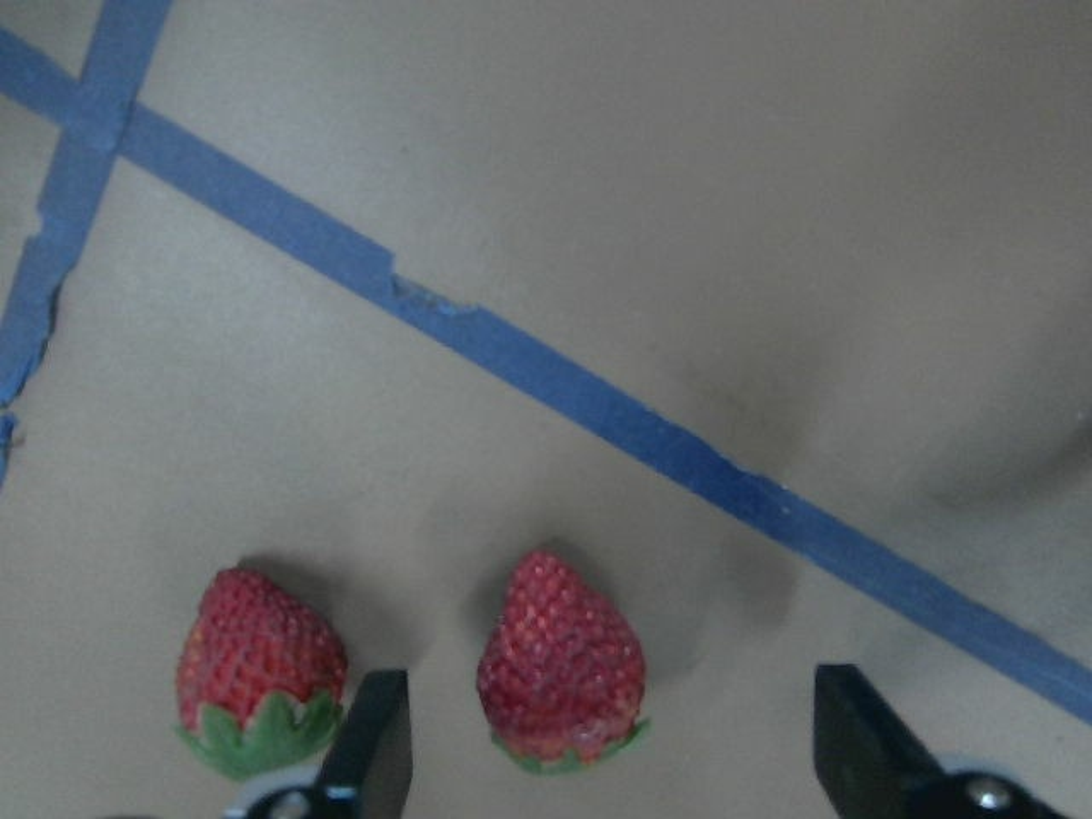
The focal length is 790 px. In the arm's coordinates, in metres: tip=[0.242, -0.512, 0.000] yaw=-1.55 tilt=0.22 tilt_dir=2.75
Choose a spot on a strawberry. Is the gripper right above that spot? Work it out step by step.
Strawberry: at (260, 681)
Where the gripper would land: (608, 698)
Gap right in the picture ≈ -0.061 m
Gap up in the picture ≈ 0.017 m
Picture right, in the arm's axes = (cos(yaw), sin(yaw)) = (cos(-1.55), sin(-1.55)) = (0.021, -1.000)
Picture up, in the arm's axes = (-sin(yaw), cos(yaw)) = (1.000, 0.021)
Move = gap right * picture right + gap up * picture up = -0.061 * (0.021, -1.000) + 0.017 * (1.000, 0.021) = (0.016, 0.061) m
Target = tip + move = (0.242, -0.512) + (0.016, 0.061) = (0.258, -0.451) m
Length of the move = sqrt(0.016^2 + 0.061^2) = 0.063 m
Lined up (within 0.02 m)? 0.063 >= 0.02, so no
